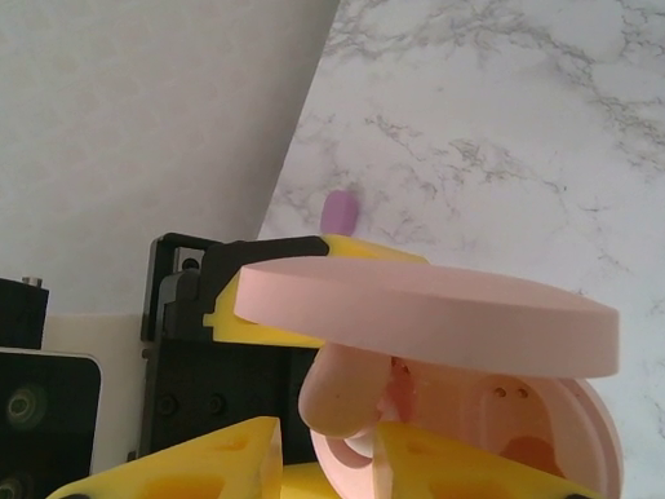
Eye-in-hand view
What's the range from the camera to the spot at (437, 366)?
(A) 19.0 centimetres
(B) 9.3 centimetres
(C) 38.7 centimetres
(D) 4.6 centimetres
B

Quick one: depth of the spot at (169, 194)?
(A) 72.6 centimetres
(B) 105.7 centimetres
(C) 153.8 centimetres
A

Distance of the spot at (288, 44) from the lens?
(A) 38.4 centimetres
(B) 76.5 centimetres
B

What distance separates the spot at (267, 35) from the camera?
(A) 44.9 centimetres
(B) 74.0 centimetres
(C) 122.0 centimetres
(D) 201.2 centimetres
B

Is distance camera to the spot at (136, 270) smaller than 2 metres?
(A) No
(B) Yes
B

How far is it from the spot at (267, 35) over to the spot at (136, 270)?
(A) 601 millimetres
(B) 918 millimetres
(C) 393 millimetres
C

